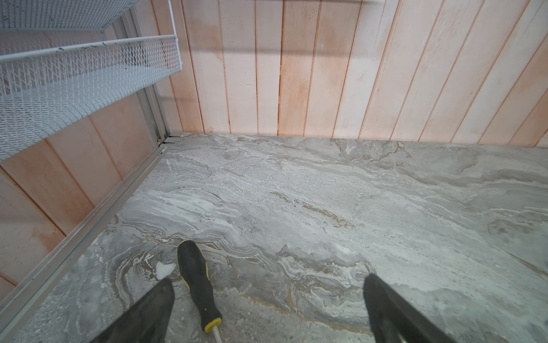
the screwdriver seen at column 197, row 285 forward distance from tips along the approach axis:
2.2 in.
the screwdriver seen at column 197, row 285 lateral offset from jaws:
Left 2.5 in.
